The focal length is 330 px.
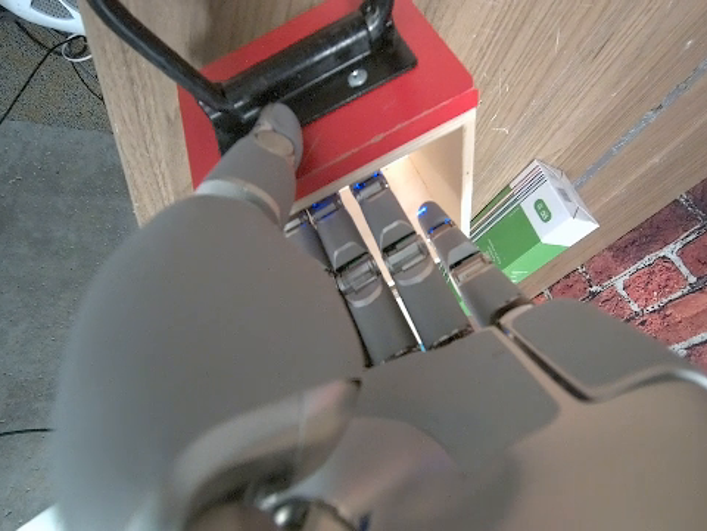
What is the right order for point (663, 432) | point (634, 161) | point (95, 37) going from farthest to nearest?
point (634, 161) → point (95, 37) → point (663, 432)

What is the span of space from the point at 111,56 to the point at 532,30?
26.5 centimetres

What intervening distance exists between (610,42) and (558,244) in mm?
171

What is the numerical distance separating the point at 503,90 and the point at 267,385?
293 millimetres

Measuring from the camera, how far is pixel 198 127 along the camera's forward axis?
0.492 feet

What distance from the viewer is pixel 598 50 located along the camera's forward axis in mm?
251

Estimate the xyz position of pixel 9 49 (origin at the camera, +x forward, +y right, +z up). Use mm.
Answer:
(888, -840, 486)

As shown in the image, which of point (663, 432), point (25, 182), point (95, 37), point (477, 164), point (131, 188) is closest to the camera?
point (663, 432)

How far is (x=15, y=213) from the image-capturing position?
928mm

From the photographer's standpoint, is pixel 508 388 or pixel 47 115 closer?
pixel 508 388

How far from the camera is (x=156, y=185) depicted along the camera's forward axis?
26.1cm

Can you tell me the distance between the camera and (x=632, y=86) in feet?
0.94

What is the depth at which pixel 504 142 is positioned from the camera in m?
0.31

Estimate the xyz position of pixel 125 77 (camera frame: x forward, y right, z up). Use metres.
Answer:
(0.199, -0.128, 0.098)

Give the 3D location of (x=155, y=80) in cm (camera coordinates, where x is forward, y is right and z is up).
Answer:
(20.4, -11.5, 9.9)

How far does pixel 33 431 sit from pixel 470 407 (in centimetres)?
105.4

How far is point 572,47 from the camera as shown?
0.802 ft

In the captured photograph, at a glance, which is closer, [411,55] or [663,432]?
[663,432]

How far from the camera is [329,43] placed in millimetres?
129

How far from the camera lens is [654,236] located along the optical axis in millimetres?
533

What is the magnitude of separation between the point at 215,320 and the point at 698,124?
0.55 metres

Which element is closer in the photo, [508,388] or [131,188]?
[508,388]

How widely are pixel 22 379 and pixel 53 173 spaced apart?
526 millimetres
